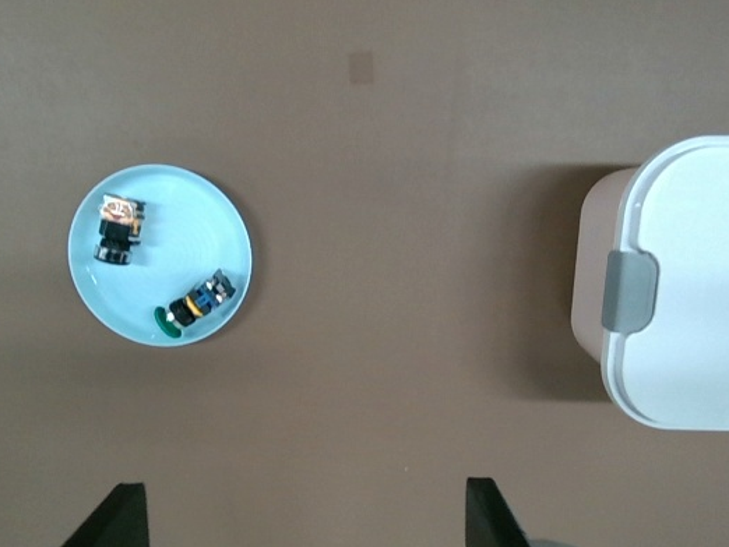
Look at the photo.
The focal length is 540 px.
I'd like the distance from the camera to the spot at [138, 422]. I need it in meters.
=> 0.587 m
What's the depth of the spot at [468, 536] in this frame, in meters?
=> 0.148 m
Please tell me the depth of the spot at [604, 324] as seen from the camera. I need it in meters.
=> 0.440 m
